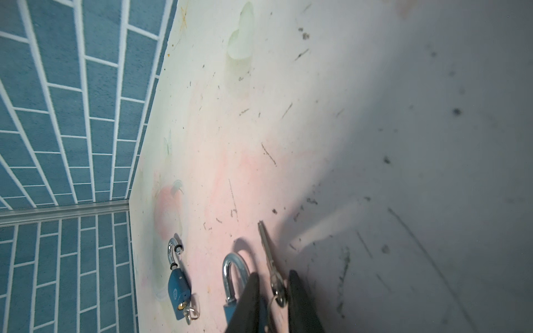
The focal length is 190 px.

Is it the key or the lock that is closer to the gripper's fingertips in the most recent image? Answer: the key
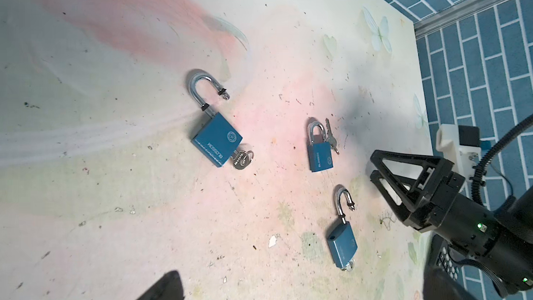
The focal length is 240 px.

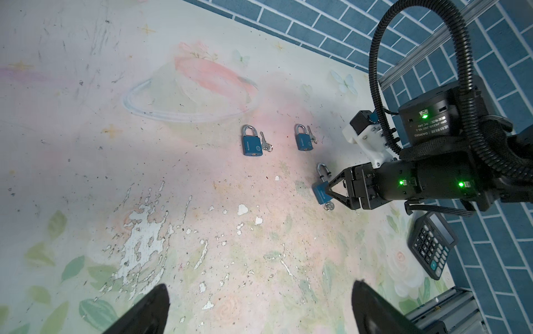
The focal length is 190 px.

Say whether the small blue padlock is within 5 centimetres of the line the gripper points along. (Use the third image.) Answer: yes
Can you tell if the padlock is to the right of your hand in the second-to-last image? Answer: yes
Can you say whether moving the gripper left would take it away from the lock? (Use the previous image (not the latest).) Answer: yes
